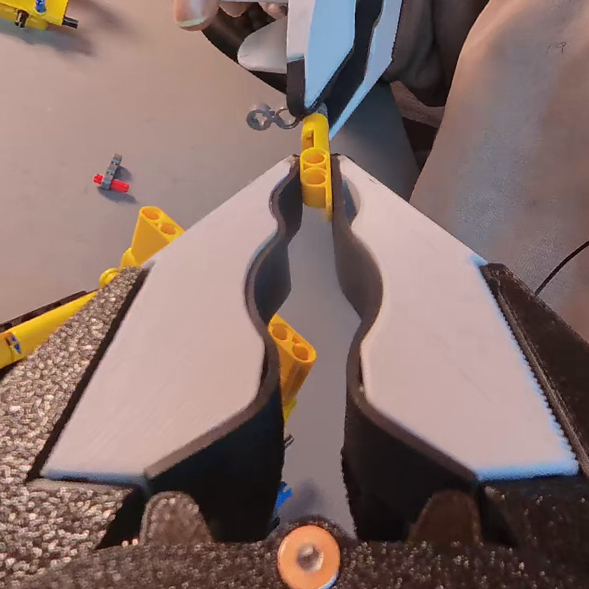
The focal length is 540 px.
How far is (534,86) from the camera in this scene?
0.248 meters

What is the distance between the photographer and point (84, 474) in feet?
0.226

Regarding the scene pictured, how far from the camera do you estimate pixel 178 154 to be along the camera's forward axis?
0.293 metres

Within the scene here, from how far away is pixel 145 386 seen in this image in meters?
0.078

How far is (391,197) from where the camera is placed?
0.373 ft

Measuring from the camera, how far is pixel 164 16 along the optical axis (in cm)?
37.0

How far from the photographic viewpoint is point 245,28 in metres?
0.372
